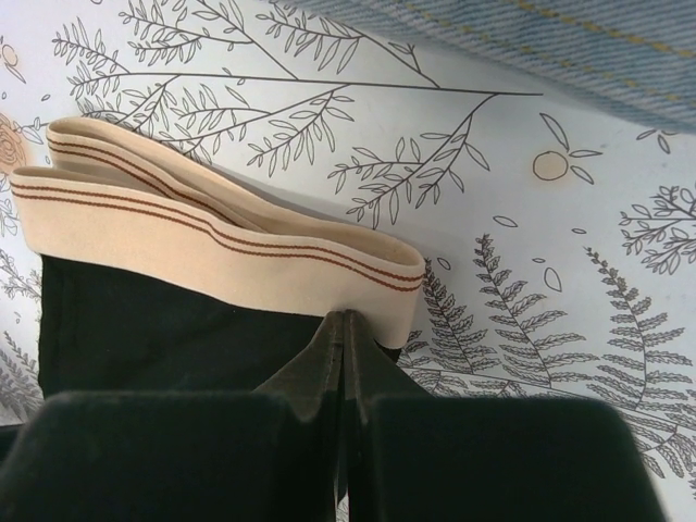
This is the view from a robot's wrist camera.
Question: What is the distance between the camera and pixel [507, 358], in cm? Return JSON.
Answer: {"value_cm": 14.1}

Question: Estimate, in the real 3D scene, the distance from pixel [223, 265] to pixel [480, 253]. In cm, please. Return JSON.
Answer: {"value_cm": 8.7}

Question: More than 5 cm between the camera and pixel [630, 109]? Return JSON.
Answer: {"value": true}

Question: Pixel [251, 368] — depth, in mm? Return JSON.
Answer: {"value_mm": 177}

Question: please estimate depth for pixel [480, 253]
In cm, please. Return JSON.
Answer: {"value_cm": 13.0}

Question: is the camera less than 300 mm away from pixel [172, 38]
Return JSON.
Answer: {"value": true}

